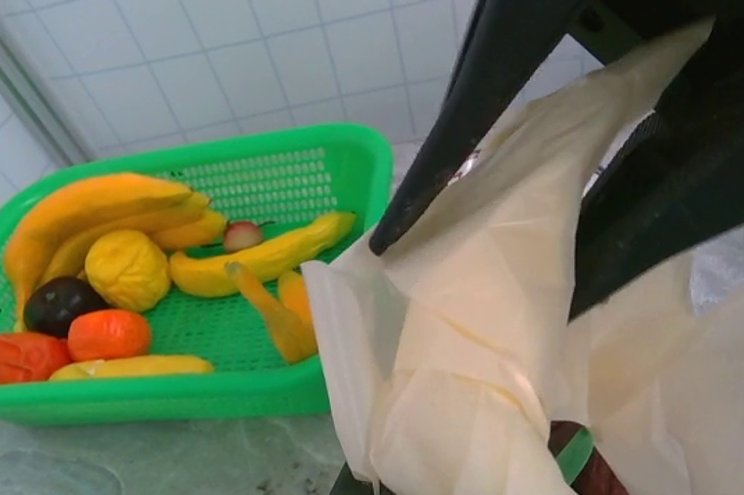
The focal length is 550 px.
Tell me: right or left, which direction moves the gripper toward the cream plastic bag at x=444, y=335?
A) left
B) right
B
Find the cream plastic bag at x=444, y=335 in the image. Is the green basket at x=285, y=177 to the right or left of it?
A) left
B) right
A
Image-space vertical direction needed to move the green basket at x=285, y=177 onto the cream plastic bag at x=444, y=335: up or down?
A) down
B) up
A
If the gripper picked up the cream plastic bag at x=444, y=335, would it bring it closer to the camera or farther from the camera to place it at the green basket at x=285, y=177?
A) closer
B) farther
B
